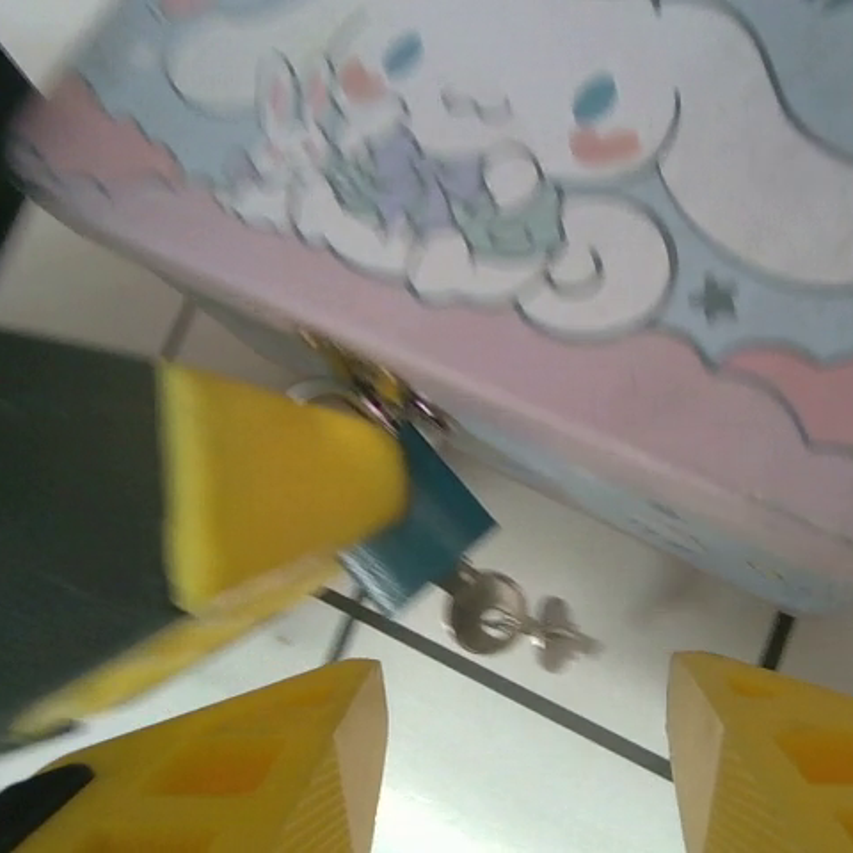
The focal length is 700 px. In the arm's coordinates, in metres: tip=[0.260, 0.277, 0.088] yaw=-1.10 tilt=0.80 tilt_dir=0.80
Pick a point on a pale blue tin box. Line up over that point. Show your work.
Pale blue tin box: pixel (741, 107)
Going straight down, the gripper lands at: (628, 668)
Offset right in the picture ≈ 0.035 m
Offset up in the picture ≈ 0.074 m
Picture right, in the arm's axes = (cos(yaw), sin(yaw)) = (cos(-1.10), sin(-1.10)) = (0.454, -0.891)
Picture up, in the arm's axes = (-sin(yaw), cos(yaw)) = (0.891, 0.454)
Move = offset right × picture right + offset up × picture up = 0.035 × (0.454, -0.891) + 0.074 × (0.891, 0.454) = (0.082, 0.002) m
Goal = tip + move = (0.260, 0.277) + (0.082, 0.002) = (0.342, 0.279) m
Length of the move = √(0.082² + 0.002²) = 0.082 m
Lined up to begin with (within 0.02 m)? 0.082 ≥ 0.02, so no
